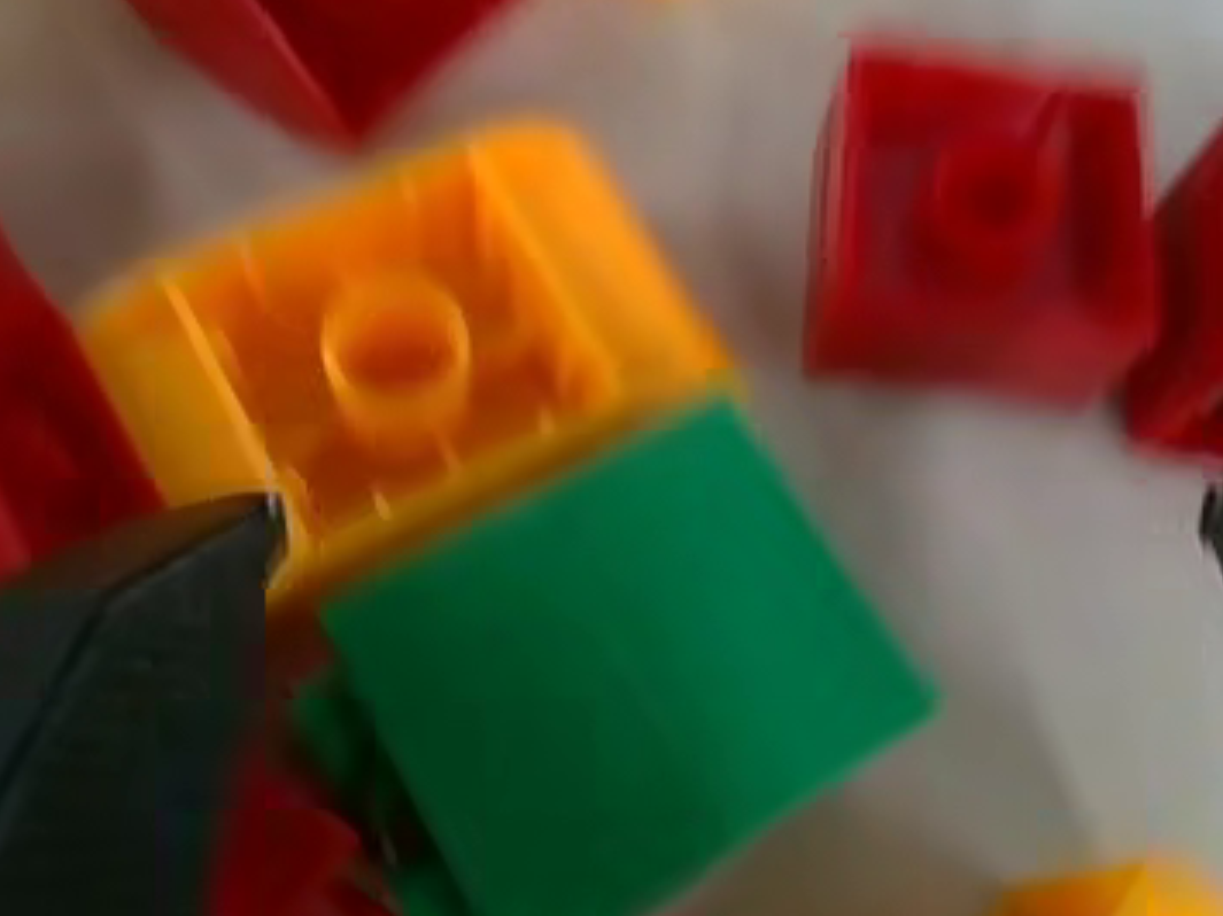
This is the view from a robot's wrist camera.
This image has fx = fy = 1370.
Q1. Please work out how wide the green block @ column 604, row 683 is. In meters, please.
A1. 0.038 m

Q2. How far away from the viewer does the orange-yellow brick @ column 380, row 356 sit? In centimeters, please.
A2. 12.1 cm

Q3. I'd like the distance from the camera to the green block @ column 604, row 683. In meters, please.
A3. 0.105 m

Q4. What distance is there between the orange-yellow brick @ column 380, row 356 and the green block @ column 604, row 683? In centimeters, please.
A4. 3.7 cm

